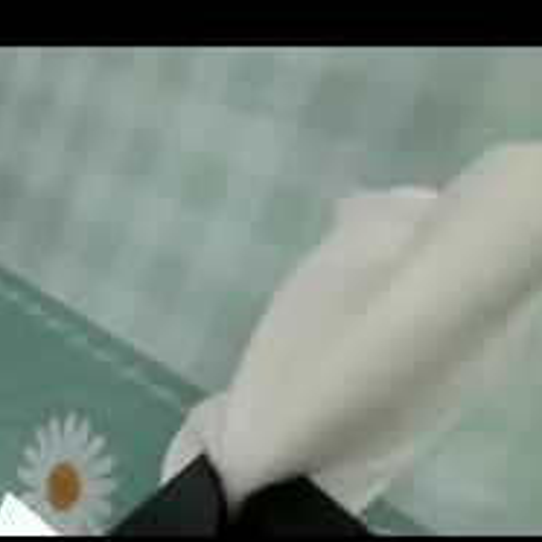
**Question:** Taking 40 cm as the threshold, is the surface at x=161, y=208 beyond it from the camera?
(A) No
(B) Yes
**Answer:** B

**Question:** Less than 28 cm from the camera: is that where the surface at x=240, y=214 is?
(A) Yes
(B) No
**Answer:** B

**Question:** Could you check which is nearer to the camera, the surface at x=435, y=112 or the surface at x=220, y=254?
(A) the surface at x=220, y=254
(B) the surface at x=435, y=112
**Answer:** B

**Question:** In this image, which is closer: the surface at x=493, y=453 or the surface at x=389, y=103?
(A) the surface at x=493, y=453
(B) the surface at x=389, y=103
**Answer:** A

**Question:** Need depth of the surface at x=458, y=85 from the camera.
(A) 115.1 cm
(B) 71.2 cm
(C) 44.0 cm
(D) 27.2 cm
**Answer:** C

